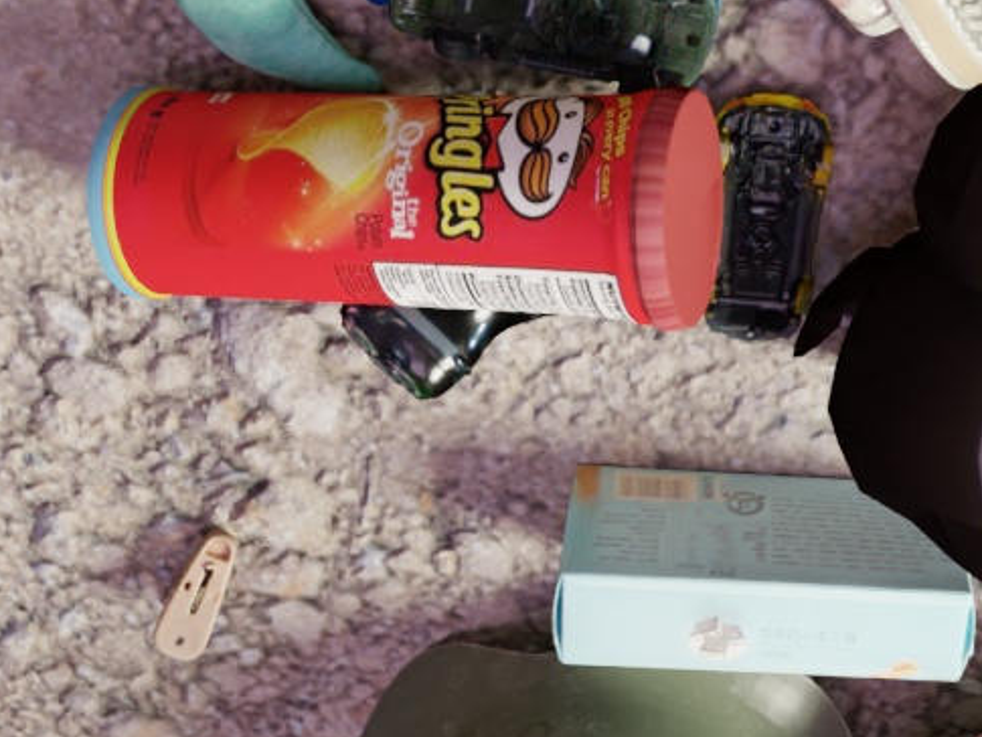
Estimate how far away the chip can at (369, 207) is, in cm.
67.5
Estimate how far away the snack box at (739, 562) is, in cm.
79.1
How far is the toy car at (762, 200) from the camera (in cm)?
73.3
